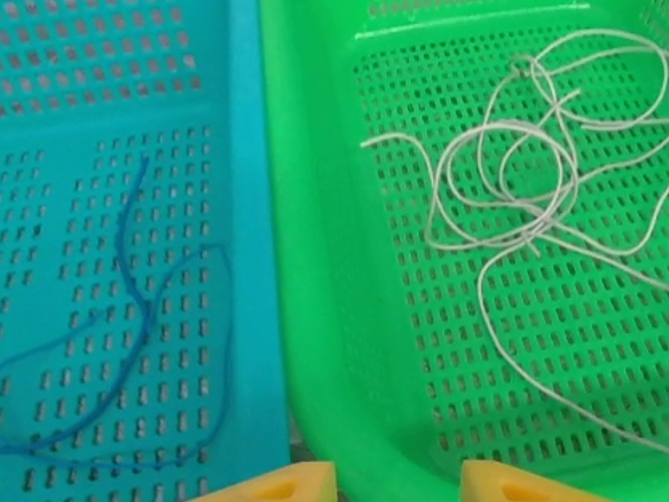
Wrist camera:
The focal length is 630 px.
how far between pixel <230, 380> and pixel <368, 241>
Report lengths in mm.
94
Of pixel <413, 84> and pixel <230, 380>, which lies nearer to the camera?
pixel <230, 380>
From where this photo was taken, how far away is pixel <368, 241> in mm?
315
